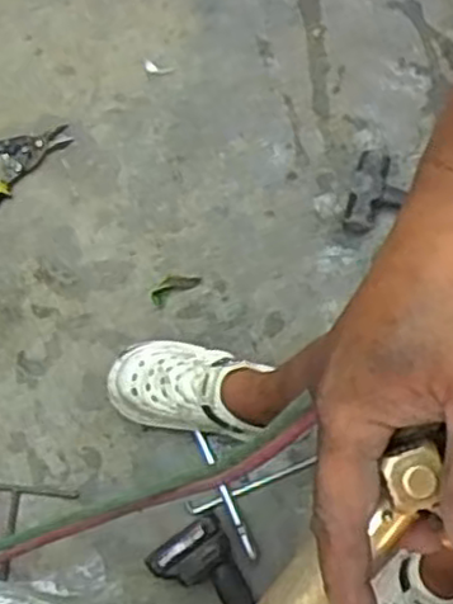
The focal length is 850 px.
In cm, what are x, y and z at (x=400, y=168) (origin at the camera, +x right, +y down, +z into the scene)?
(27.5, -21.2, 135.9)

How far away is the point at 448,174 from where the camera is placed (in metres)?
0.322

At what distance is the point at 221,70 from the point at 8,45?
1.171ft

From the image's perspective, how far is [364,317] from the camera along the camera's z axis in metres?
0.324

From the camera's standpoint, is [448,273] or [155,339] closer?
[448,273]

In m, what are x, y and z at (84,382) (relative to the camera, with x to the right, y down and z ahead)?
(-0.215, 0.122, 1.291)

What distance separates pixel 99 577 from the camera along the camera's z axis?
121.6 cm

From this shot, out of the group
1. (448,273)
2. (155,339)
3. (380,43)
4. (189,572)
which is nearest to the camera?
(448,273)

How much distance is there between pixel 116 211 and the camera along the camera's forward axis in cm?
135.8

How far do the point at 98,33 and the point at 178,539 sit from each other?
823 millimetres

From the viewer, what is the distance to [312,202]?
1375 millimetres

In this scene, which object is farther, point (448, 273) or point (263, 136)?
point (263, 136)

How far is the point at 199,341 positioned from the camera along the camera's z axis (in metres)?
1.304

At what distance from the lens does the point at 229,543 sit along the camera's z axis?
1.201 metres

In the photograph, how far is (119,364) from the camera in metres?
1.231

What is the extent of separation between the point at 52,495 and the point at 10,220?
429mm

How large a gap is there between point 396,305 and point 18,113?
1.175 metres

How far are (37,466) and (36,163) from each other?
1.557 feet

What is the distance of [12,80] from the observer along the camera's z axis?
1.398 metres

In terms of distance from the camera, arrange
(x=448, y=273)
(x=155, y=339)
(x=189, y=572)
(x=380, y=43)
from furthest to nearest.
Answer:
(x=380, y=43), (x=155, y=339), (x=189, y=572), (x=448, y=273)

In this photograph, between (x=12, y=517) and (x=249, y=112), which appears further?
(x=249, y=112)

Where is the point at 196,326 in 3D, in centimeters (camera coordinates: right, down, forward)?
(-4.7, 3.8, 131.2)

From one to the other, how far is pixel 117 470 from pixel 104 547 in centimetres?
11.2
